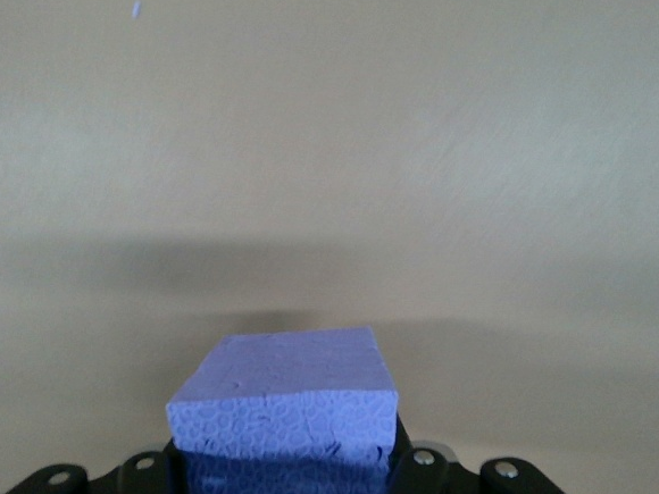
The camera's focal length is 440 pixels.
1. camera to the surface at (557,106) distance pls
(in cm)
Approximately 23.1 centimetres.
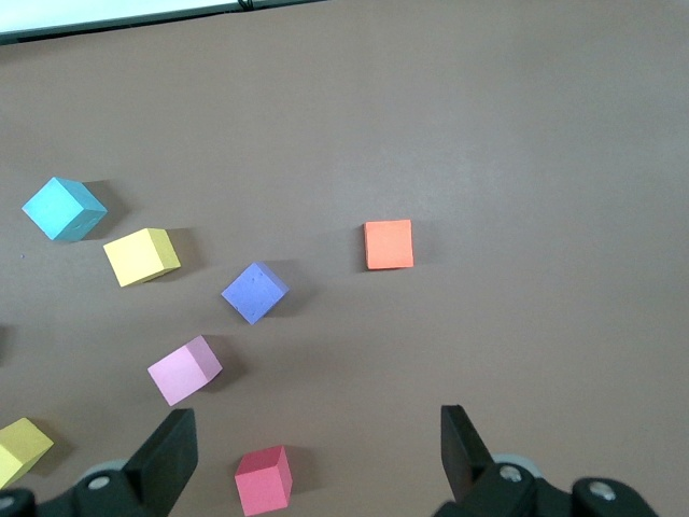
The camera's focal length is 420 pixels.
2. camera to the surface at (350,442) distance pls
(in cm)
Approximately 61.5 centimetres.
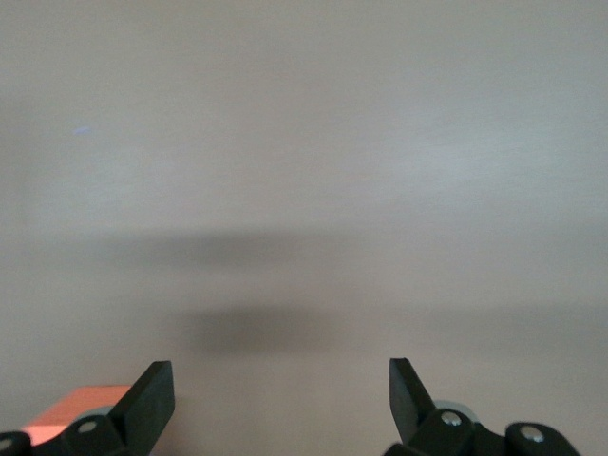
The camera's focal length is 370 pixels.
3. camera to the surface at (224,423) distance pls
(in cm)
Approximately 32.9 centimetres.
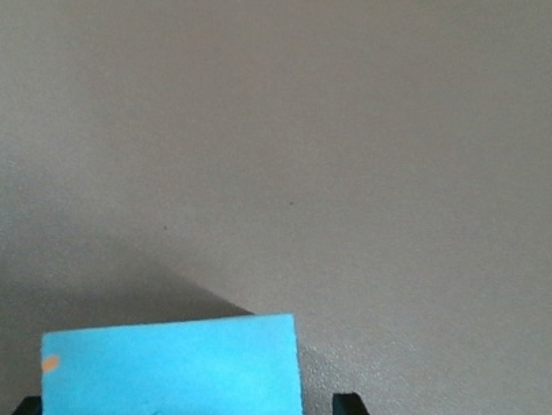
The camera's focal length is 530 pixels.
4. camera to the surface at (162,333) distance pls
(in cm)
Approximately 12.7 centimetres.
